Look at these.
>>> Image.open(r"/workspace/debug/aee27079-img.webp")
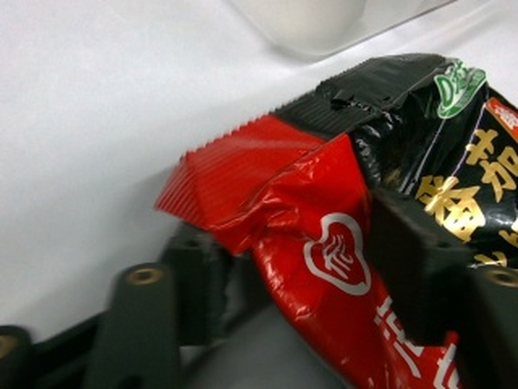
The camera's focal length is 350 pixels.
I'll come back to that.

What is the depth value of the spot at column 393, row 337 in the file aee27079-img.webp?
3.0 inches
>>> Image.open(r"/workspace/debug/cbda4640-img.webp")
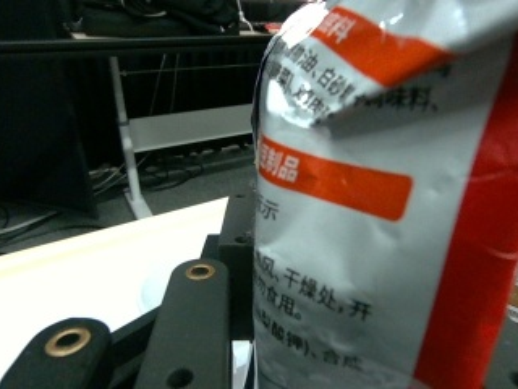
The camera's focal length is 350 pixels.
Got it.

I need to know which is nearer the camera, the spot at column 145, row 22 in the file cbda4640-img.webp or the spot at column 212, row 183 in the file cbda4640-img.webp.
The spot at column 145, row 22 in the file cbda4640-img.webp
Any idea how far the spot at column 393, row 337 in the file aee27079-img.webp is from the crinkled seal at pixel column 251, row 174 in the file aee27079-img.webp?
1.9 inches
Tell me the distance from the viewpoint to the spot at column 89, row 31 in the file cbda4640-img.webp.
38.7 inches
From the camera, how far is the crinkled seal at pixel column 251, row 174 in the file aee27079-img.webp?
3.2 inches
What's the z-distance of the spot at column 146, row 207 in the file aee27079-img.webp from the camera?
4.4 inches
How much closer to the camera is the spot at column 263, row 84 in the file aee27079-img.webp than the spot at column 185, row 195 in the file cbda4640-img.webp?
62.2 inches
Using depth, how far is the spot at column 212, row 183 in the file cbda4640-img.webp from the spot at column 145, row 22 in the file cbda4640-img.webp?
37.8 inches
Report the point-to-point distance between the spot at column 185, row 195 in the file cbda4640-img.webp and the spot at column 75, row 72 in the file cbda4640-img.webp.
27.1 inches
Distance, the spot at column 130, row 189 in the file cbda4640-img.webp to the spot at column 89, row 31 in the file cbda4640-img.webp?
29.1 inches
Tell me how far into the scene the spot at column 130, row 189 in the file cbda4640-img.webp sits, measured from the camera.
62.1 inches
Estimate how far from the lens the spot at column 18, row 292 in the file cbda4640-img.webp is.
10.2 inches
